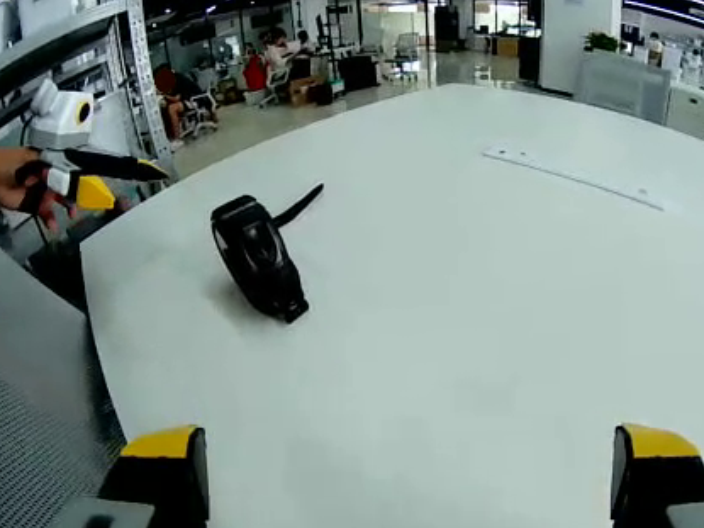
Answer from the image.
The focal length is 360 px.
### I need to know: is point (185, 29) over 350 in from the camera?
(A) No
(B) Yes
(A)

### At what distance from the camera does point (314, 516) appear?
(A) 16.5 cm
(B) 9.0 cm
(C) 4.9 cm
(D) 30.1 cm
(A)

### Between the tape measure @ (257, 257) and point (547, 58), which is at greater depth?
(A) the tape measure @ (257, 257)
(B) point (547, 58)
(B)

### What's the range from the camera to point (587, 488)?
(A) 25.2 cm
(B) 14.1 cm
(B)

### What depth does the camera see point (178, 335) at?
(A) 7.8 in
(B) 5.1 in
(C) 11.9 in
(C)

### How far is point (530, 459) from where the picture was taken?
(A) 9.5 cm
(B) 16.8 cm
(B)

